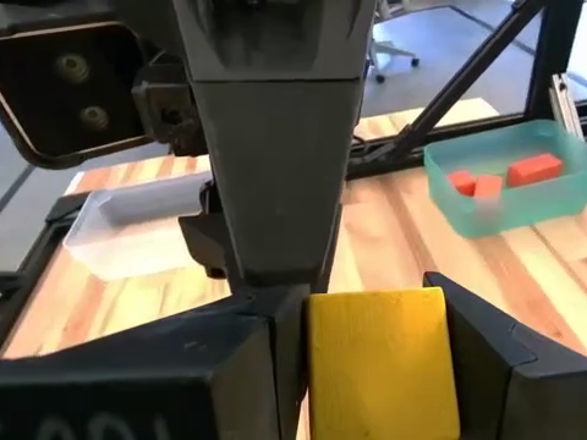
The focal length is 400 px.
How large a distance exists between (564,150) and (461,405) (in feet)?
1.717

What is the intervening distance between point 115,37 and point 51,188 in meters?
2.790

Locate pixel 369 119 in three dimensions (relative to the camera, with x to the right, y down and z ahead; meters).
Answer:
(0.141, -0.185, 0.720)

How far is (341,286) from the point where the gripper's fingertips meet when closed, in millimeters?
332

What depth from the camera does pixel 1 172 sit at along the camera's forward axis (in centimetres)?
283.0

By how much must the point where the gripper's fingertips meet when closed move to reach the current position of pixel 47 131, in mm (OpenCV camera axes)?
(-99, -49, 26)

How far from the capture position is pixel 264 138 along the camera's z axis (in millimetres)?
70

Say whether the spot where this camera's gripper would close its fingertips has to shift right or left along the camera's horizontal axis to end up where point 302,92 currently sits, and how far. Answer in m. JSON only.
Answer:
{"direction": "left", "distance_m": 0.018}

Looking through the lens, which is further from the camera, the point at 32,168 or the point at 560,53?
the point at 32,168

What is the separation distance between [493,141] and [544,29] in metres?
0.150

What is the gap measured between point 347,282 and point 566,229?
26.6 centimetres

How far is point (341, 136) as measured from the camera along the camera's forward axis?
0.071 meters

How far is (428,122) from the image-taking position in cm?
54.5

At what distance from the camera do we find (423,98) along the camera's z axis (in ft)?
8.470

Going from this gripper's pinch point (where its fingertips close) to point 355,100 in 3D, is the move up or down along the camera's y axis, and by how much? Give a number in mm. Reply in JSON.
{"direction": "up", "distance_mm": 41}

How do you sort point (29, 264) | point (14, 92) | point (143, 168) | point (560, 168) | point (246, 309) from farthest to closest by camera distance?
point (143, 168), point (29, 264), point (560, 168), point (14, 92), point (246, 309)

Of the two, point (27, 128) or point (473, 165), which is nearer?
point (27, 128)

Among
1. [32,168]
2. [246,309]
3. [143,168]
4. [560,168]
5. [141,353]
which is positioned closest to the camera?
[141,353]

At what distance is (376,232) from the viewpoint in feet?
1.611

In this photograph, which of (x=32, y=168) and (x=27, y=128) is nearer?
(x=27, y=128)

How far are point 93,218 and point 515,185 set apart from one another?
0.544 metres

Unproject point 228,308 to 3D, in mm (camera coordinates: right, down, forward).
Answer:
(-11, 15, 69)

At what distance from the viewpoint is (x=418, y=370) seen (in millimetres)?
76

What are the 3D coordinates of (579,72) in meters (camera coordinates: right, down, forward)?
(1.972, -1.020, 2.559)

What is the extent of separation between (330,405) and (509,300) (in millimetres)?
372

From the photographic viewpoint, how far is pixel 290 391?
0.254 feet

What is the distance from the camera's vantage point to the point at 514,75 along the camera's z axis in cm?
261.4
